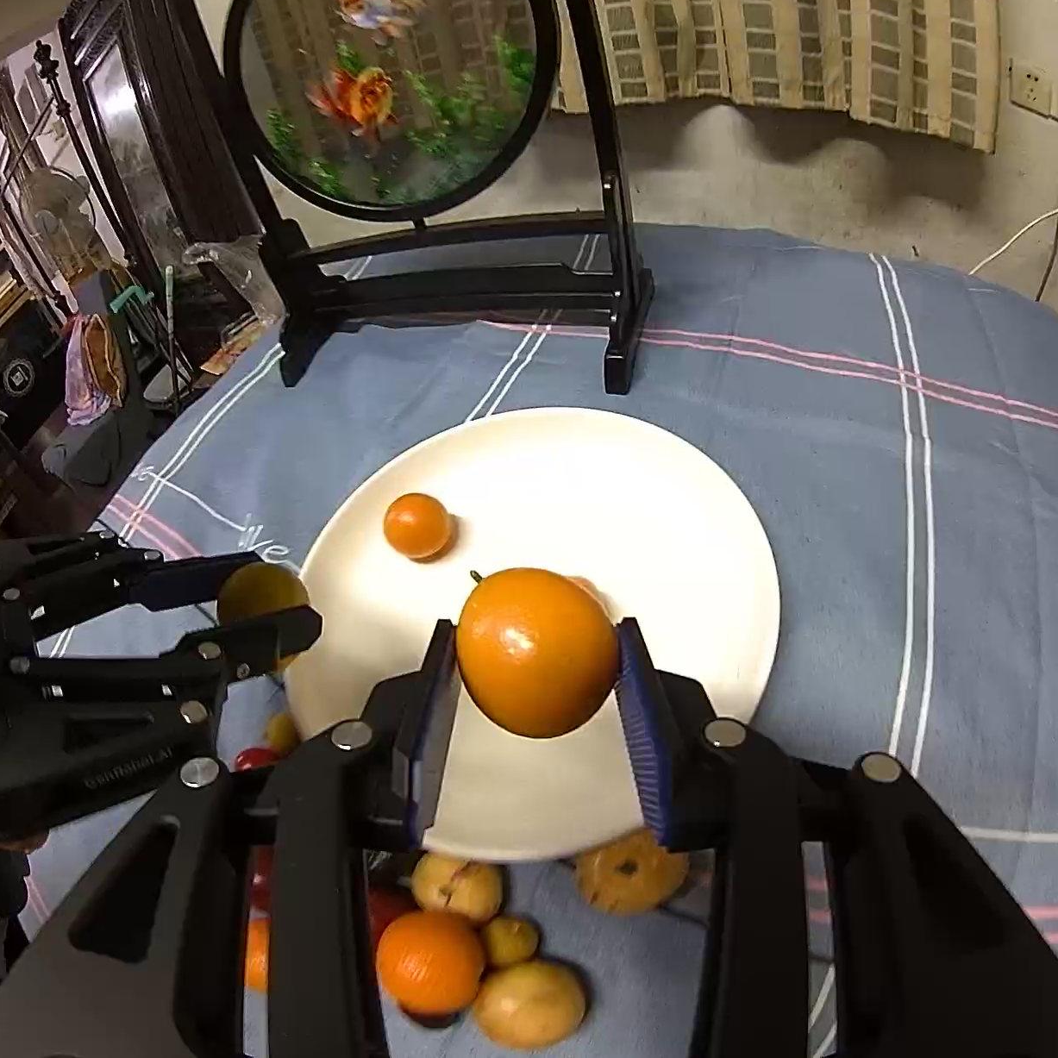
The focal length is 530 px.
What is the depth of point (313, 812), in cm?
5.9
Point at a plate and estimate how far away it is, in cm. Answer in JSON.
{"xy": [607, 499], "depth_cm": 30.6}
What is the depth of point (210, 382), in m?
1.162
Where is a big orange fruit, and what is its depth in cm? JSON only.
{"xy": [535, 639], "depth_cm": 10.4}
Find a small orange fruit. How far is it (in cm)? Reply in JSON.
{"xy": [420, 526], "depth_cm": 29.2}
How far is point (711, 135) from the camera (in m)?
0.762
